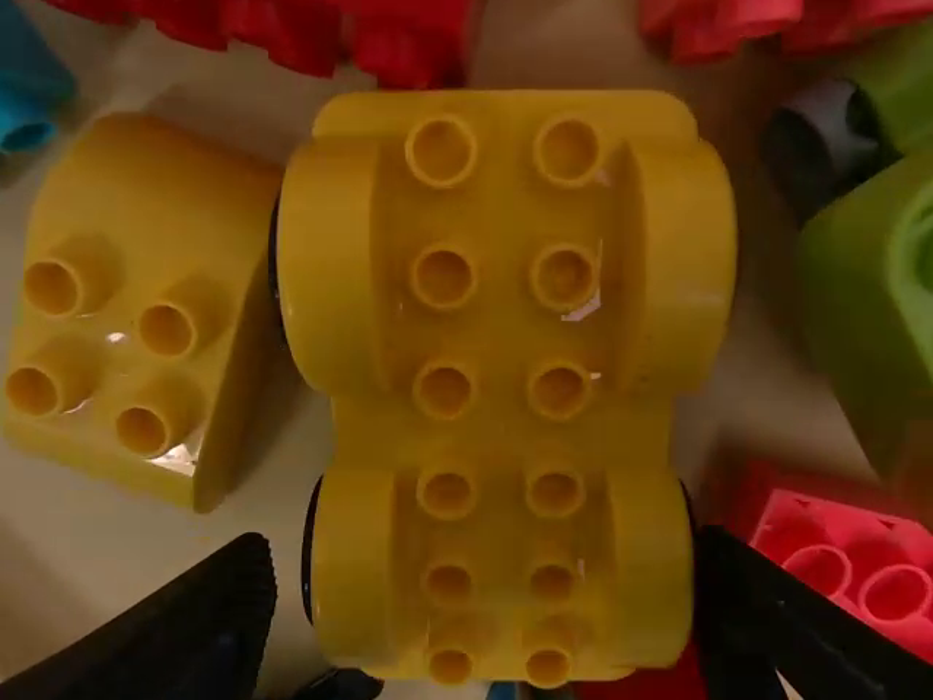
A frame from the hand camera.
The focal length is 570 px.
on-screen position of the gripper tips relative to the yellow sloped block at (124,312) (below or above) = below
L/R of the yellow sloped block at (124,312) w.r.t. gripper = left
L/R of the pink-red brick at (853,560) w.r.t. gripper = right
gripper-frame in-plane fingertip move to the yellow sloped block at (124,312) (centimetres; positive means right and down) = -5.2, -4.2
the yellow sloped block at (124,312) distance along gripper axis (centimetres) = 0.6
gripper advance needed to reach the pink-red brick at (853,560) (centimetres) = 0.6
